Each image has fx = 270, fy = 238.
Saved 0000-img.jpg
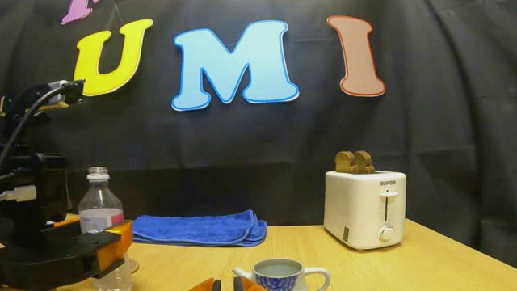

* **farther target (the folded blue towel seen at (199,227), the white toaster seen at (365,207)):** The folded blue towel
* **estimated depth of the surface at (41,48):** 72 centimeters
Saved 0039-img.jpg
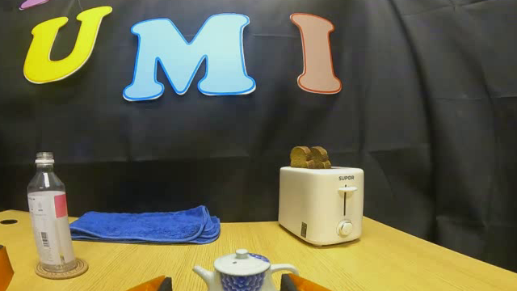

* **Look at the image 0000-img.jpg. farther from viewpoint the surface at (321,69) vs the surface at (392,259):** The surface at (321,69)
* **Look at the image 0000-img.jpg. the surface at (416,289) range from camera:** 27 centimeters
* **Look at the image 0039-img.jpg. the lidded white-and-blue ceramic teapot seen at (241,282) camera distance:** 23 centimeters
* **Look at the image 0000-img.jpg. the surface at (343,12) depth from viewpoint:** 74 centimeters
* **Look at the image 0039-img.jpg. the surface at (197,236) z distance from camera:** 49 centimeters
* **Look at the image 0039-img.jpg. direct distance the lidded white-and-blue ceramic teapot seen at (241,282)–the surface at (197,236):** 29 centimeters
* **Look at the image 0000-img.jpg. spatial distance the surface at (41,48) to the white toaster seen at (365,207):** 126 centimeters
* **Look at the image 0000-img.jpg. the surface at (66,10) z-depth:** 75 centimeters
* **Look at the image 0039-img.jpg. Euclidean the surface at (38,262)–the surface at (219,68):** 67 centimeters
